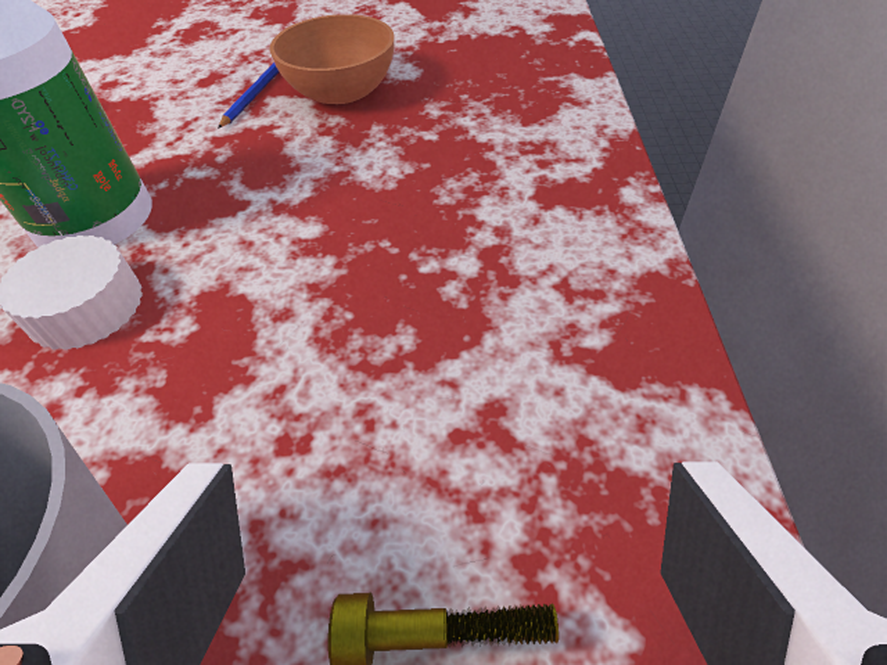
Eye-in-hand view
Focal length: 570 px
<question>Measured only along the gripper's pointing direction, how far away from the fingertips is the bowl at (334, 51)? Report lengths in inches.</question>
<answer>15.4 in.</answer>
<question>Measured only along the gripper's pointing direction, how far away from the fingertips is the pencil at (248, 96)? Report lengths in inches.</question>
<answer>14.1 in.</answer>
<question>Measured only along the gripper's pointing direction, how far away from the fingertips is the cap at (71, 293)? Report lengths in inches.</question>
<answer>6.8 in.</answer>
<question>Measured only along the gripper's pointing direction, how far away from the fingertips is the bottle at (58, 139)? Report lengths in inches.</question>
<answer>8.0 in.</answer>
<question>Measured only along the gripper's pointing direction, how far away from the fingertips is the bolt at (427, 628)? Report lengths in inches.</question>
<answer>2.2 in.</answer>
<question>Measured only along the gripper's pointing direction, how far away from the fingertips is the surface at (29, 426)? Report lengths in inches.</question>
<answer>2.2 in.</answer>
